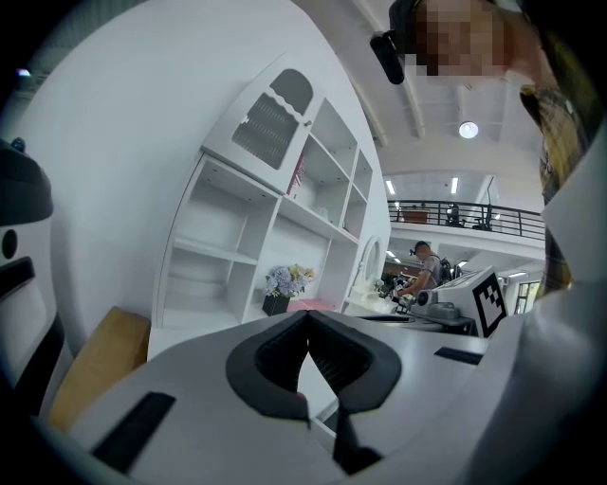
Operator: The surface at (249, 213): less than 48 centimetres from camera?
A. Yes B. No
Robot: B. No
